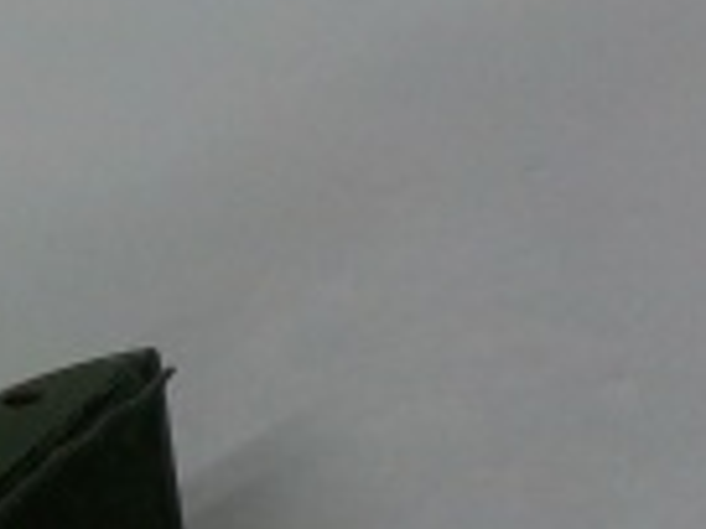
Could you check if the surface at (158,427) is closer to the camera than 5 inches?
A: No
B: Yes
B
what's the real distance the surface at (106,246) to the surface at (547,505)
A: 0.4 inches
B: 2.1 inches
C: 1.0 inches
B
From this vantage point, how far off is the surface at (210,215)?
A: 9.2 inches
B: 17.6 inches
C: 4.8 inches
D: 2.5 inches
C
